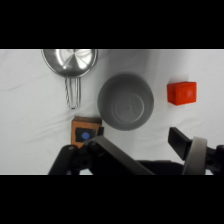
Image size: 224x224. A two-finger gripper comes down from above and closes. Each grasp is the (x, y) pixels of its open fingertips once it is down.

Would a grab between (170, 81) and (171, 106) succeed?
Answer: Yes

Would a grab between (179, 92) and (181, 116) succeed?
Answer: No

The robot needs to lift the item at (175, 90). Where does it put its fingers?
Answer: [[176, 107], [185, 77]]

